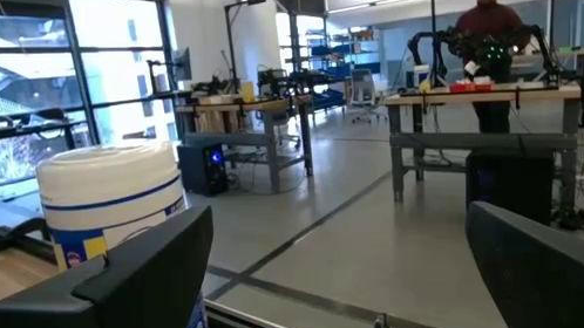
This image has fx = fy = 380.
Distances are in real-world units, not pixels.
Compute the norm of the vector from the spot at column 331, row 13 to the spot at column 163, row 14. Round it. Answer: 2.2 metres.
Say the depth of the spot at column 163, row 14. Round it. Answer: 4.8 metres.
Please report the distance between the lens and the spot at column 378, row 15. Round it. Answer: 5.0 metres.
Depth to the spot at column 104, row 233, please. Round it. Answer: 0.3 metres.
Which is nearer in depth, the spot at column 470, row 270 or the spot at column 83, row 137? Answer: The spot at column 470, row 270.
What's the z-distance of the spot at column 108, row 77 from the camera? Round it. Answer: 4.6 metres.
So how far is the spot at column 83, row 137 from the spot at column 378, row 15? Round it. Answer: 3.9 metres.
